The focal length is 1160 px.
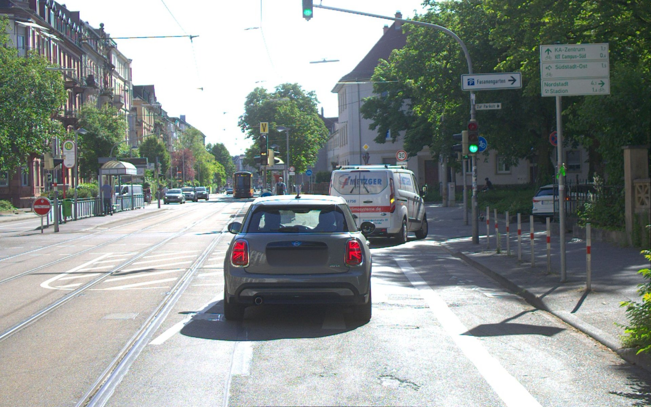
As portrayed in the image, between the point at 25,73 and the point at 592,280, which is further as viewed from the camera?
the point at 25,73

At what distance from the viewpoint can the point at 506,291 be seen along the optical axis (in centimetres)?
1703

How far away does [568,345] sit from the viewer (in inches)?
448

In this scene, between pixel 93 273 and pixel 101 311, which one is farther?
pixel 93 273

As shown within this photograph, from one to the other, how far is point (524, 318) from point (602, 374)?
3.96 metres

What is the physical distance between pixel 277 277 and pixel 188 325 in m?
1.08

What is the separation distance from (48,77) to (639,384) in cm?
6647

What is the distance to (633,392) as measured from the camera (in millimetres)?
8716

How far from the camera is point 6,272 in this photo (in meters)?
20.3

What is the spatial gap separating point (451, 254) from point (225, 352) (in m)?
14.6

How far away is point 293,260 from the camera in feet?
41.3

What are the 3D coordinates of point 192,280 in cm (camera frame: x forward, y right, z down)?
(1834, -206, 128)

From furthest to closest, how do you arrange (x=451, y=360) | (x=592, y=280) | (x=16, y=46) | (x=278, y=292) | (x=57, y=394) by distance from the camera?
1. (x=16, y=46)
2. (x=592, y=280)
3. (x=278, y=292)
4. (x=451, y=360)
5. (x=57, y=394)

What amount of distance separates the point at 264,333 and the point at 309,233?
50.2 inches

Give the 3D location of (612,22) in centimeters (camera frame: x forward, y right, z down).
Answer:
(3829, 952, -579)

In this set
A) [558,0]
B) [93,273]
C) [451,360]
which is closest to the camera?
[451,360]

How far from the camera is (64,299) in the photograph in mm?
15308

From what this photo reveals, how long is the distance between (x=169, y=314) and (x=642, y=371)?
5.93m

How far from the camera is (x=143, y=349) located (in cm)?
1050

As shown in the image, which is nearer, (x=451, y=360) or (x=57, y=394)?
(x=57, y=394)

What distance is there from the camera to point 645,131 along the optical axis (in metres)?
24.2

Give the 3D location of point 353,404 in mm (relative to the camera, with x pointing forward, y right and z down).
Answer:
(7993, 208, 1399)

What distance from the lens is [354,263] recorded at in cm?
1221
